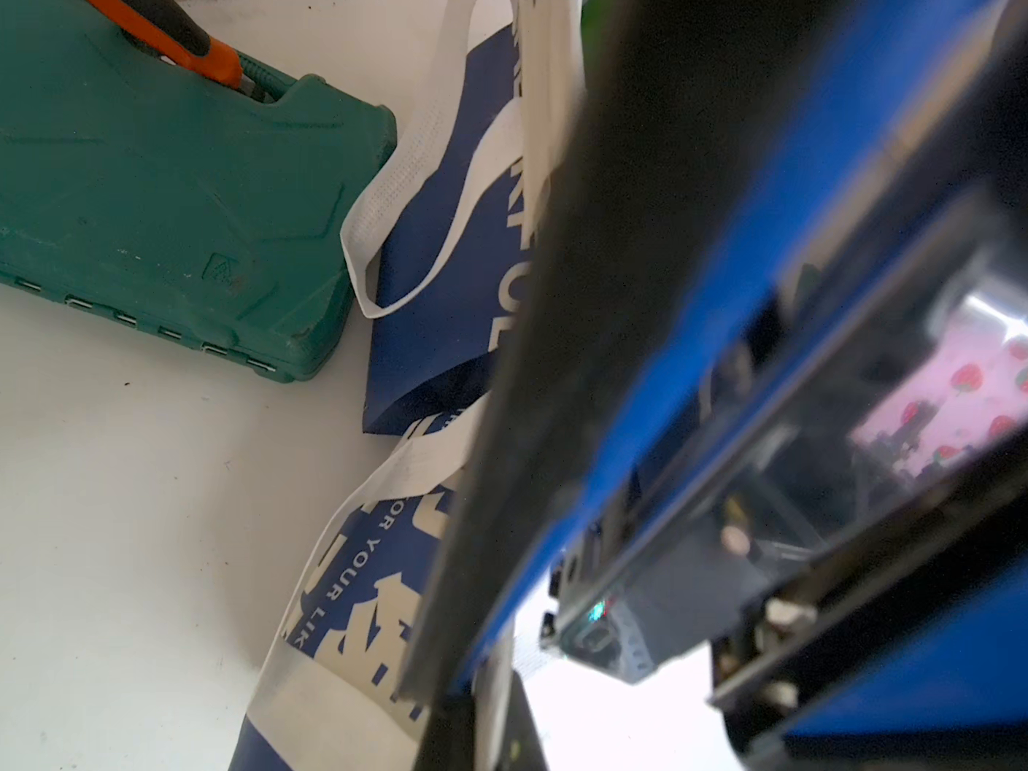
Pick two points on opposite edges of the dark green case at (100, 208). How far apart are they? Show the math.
Real size: about 15.0 cm
Opposite edges: (69, 304), (152, 55)
Apparent size = sqrt((152 - 69)^2 + (304 - 55)^2) = 262 px
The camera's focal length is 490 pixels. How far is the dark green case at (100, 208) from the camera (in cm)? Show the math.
Depth = focal length * real size / apparent size = 490 * 15.0 / 262 = 28.1 cm
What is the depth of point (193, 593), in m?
0.285
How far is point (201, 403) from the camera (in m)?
0.310
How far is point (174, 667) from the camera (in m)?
0.274
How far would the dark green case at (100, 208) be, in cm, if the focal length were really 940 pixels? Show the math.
Depth = focal length * real size / apparent size = 940 * 15.0 / 262 = 53.8 cm
